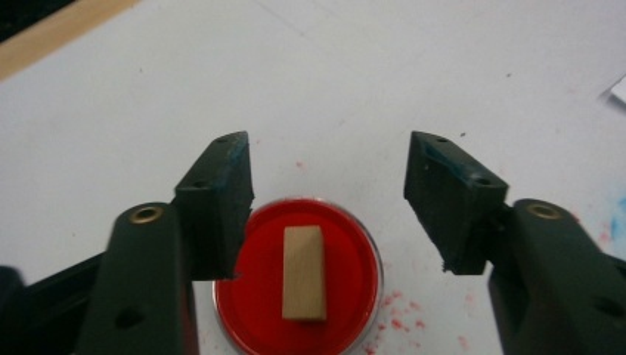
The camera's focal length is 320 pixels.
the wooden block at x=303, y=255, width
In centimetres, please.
Approximately 1.8cm
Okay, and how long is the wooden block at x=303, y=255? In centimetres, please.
Approximately 4.0cm
